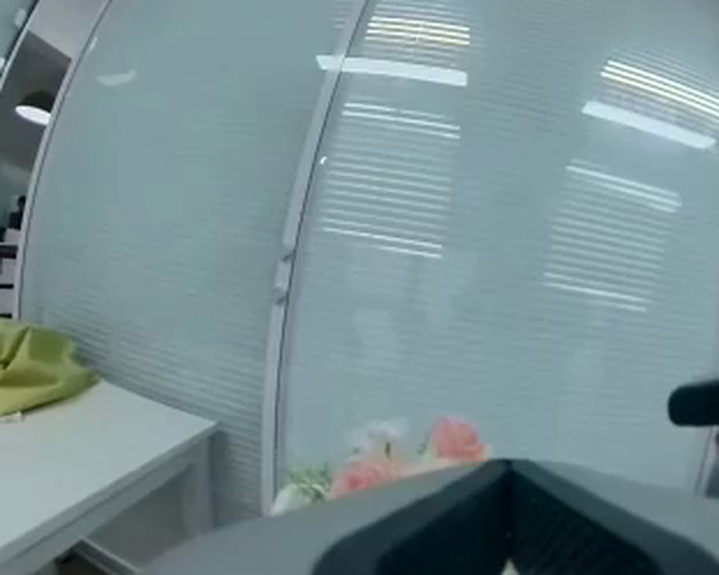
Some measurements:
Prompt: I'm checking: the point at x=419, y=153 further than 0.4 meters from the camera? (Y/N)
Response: Y

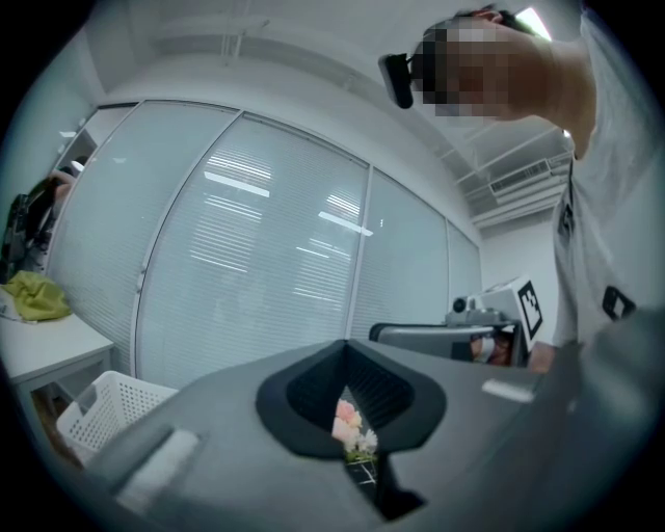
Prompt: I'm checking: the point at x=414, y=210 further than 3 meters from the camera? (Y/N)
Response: N

